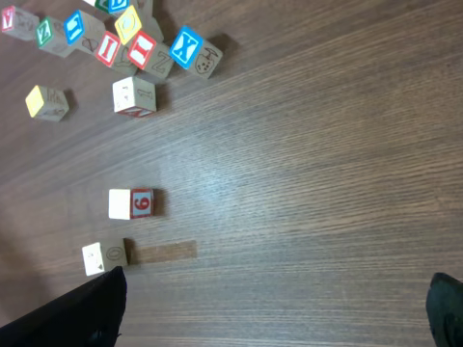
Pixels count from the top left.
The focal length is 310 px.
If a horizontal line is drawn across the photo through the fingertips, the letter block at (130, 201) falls above it.
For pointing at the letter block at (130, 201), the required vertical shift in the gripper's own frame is down.
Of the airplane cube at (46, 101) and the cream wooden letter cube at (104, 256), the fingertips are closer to the cream wooden letter cube.
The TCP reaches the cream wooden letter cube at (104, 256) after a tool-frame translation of 17.6 cm left, 13.7 cm down and 17.8 cm forward.
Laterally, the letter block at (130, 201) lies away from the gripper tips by 14.2 cm left.
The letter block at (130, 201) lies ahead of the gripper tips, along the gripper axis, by 18.8 cm.
